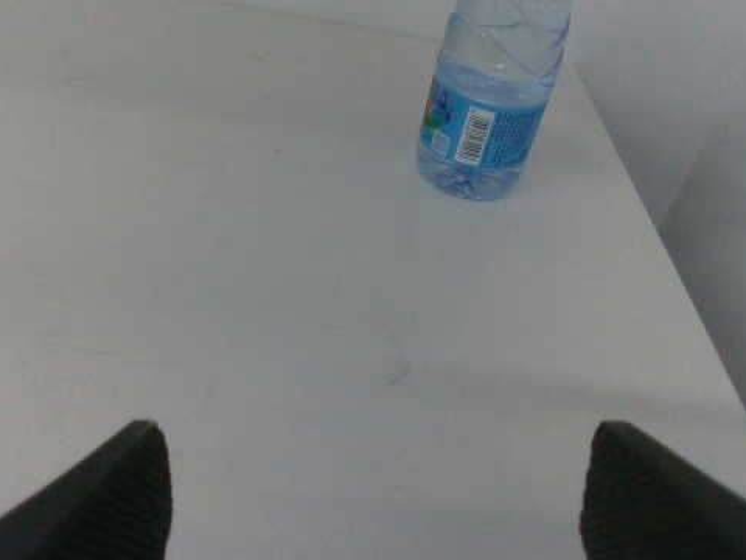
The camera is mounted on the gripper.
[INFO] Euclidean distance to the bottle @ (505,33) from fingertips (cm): 31
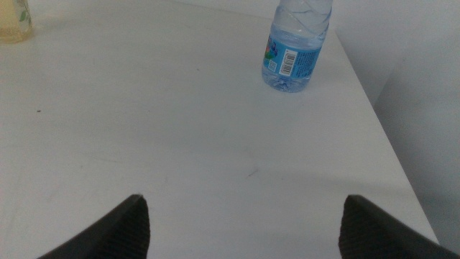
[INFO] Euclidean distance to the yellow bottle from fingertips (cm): 41
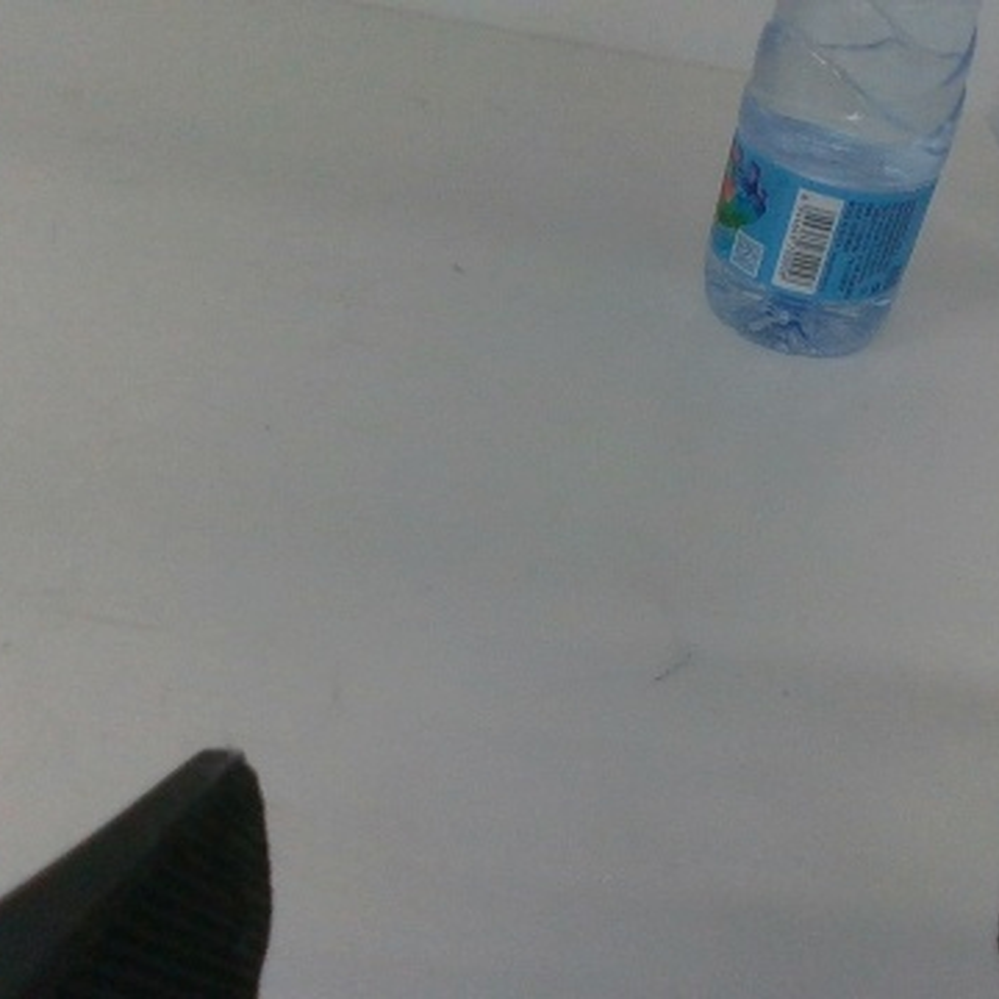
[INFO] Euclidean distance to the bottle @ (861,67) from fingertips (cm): 31
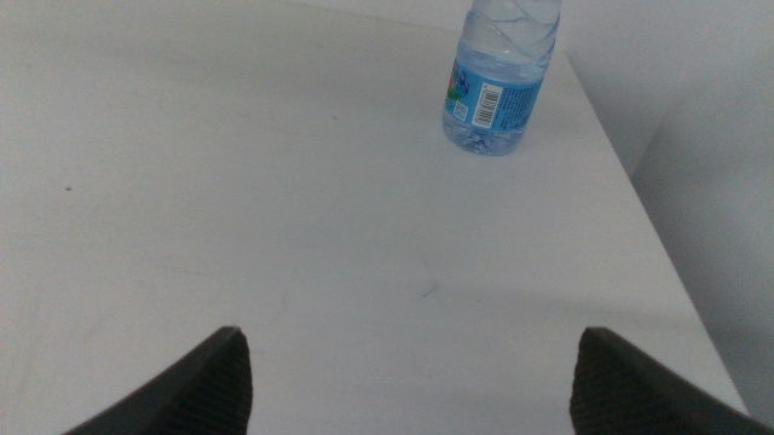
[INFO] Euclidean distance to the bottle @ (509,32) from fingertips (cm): 31
